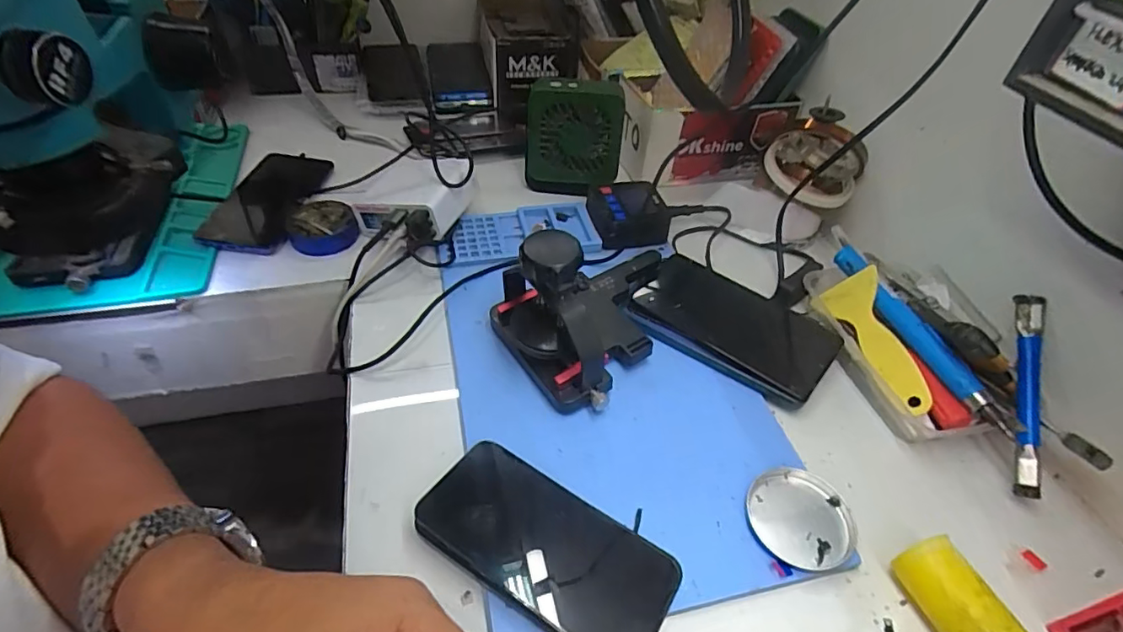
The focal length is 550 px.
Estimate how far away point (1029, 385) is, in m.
0.369
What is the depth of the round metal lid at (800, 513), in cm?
34.4
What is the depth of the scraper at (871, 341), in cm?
42.8
